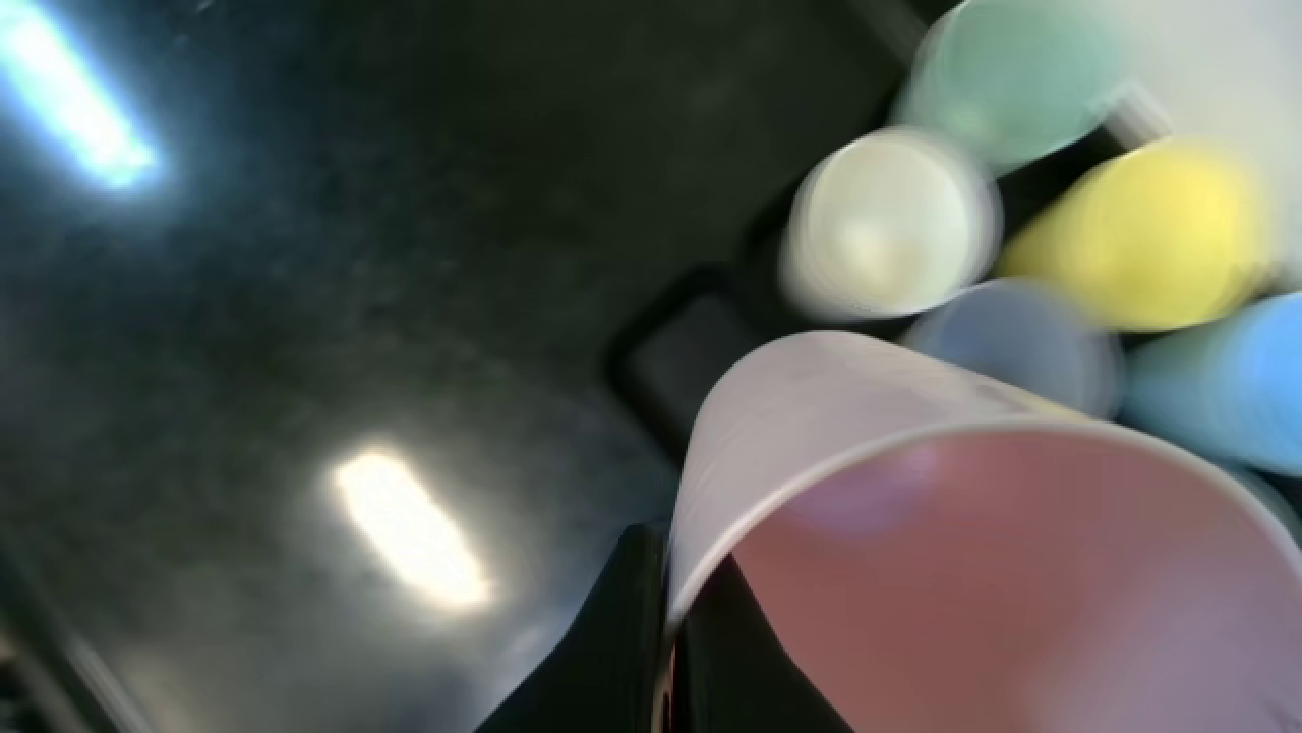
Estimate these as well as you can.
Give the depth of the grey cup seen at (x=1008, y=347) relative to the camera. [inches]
10.1

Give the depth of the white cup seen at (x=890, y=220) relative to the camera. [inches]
10.9

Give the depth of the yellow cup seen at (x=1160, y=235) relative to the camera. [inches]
10.6

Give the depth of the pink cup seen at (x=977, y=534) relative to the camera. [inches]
4.8

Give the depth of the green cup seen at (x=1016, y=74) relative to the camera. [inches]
10.7

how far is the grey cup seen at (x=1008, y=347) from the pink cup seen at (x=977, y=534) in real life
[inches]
6.5

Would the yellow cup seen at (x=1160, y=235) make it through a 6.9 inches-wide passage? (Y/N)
Y

